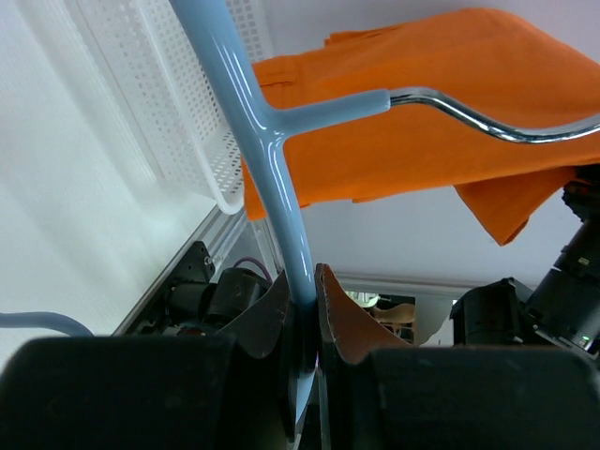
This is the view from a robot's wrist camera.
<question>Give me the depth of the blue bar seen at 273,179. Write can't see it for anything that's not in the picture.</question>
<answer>3.3 in</answer>
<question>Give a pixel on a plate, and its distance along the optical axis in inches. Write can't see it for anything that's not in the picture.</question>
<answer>can't see it</answer>
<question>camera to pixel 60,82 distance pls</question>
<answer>14.0 in</answer>
